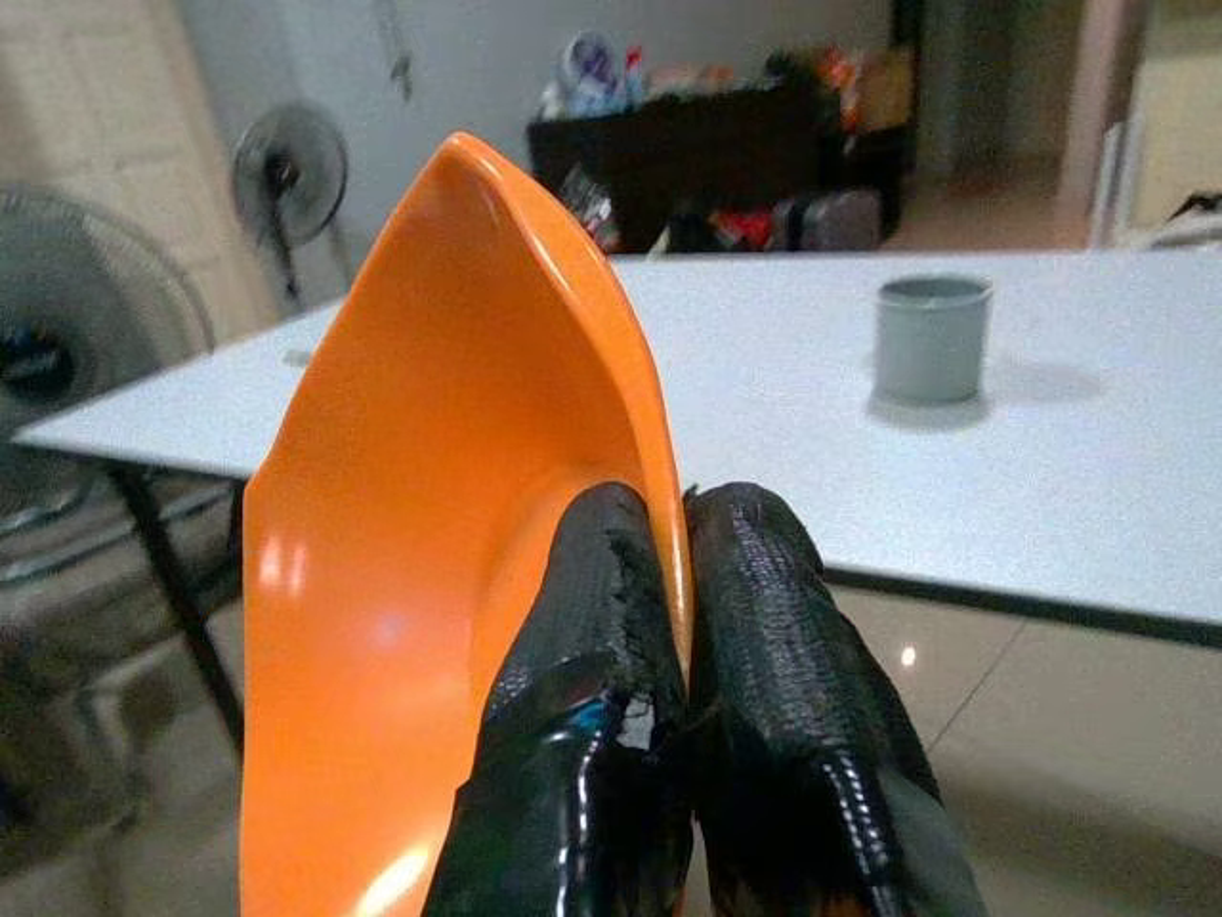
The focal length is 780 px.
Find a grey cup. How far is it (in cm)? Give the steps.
Position in the image: (936, 314)
Edge pixels: (877, 333), (981, 342)
Size in pixels = sqrt((981 - 877)^2 + (342 - 333)^2) = 104 px
Physical size: about 6.6 cm
Distance = focal length * physical size / size in pixels = 780 * 6.6 / 104 = 49.5 cm
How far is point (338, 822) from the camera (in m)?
0.18
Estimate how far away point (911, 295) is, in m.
0.55
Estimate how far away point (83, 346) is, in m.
1.05
